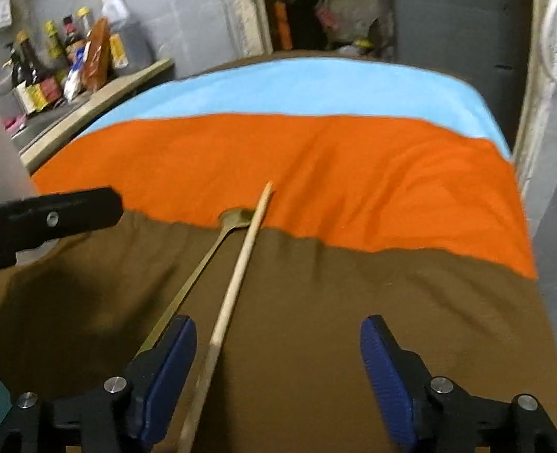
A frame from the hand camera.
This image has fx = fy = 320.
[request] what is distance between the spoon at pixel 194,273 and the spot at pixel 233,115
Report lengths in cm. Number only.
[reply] 19.9
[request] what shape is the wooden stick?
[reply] long, thin and straight
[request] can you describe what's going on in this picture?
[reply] a wooden stick and a long-handled spoon are lying close together on a table covered in wide bands of brown, orange and light blue. a gripper's dark fingers poke in at the bottom of the view. there are a bunch of bottles on a ledge in the background.
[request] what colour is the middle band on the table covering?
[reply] the middle band is orange.
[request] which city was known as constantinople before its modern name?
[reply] istanbul used to be called constantinople.
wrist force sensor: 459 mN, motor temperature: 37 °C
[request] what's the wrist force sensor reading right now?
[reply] the wrist force sensor reads 459 mN.
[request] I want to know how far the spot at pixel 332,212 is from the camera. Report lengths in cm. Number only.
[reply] 19.4
